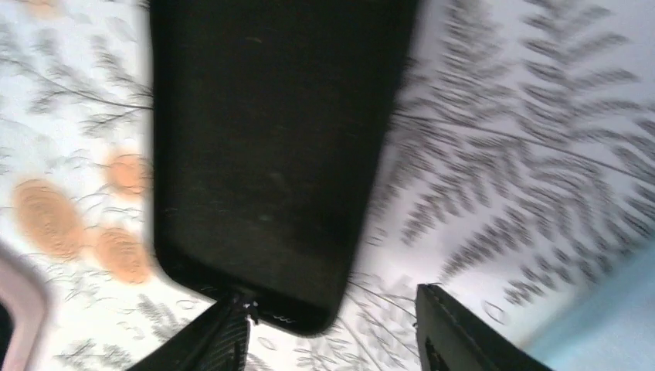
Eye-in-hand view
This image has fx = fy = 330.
Is the surface at [252, 214] farther from the camera than the surface at [94, 244], or is it the other way around? Format: JSON
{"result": "surface at [94, 244]"}

Is the surface at [482, 19] farther from the camera than the surface at [101, 211], or is it the other way around? Format: JSON
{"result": "surface at [101, 211]"}

Is the surface at [178, 92] farther from the camera than the surface at [560, 123], or is it the other way around? Format: JSON
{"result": "surface at [178, 92]"}

Tell me the distance from the viewpoint to the surface at [358, 140]. Answer in centimeters. Round it. Format: JSON
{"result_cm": 10}

